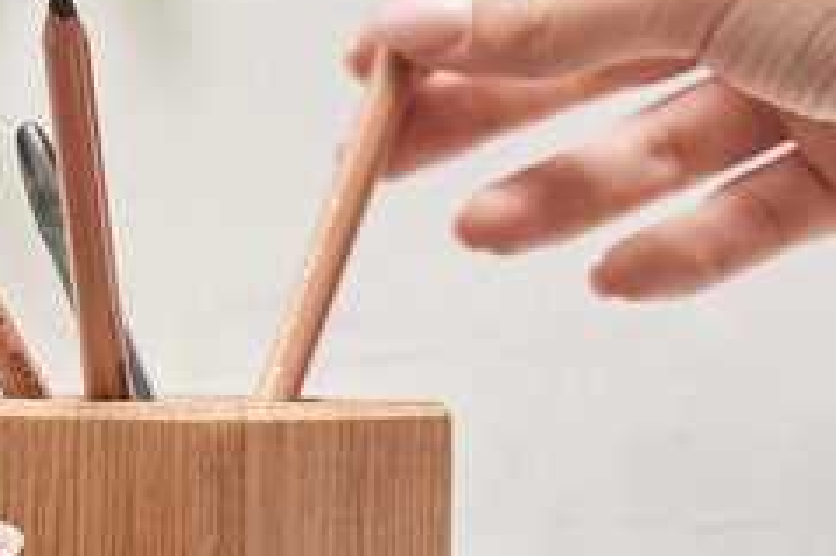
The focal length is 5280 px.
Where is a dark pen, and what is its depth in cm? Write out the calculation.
Pixel: (57, 239)
Edge pixels: (19, 134), (141, 400)
Apparent size = sqrt((141 - 19)^2 + (400 - 134)^2) = 293 px
Actual size: about 5.1 cm
Depth = focal length * actual size / apparent size = 5280 * 5.1 / 293 = 91.9 cm
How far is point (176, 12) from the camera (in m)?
0.368
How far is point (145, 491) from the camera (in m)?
0.863
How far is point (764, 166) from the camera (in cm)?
105.6
